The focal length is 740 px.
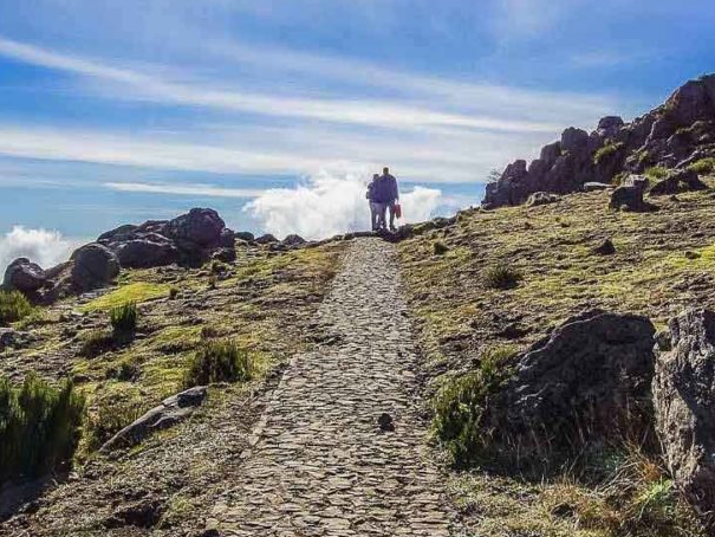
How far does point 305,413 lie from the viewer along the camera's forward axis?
1240 cm

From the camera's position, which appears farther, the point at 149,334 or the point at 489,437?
the point at 149,334

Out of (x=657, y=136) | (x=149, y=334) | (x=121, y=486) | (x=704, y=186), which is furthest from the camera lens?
(x=657, y=136)

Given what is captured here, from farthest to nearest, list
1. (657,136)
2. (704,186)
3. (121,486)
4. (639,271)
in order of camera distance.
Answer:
(657,136)
(704,186)
(639,271)
(121,486)

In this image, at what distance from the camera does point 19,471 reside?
11.1m

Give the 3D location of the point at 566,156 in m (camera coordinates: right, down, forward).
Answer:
(17.23, -9.31, 60.21)

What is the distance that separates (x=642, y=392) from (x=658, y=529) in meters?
2.43

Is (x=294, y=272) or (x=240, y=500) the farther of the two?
(x=294, y=272)

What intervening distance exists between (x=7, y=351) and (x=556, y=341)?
18.0 metres

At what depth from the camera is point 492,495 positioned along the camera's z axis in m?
8.84

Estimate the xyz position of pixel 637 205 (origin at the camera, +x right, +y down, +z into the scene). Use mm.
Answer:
(11488, -2654, 30153)

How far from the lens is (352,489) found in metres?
9.29

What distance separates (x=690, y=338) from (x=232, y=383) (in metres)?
9.30

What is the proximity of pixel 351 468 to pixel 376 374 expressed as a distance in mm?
4891

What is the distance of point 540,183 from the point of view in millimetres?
60303

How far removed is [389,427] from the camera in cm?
1160

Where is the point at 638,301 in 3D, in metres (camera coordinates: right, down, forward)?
(5.69, 0.62, 15.05)

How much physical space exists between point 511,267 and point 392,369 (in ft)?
31.3

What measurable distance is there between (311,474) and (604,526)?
3755mm

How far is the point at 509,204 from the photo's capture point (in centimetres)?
6047

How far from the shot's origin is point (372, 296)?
24409 millimetres

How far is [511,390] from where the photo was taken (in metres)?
10.5

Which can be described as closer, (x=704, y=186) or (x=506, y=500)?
(x=506, y=500)
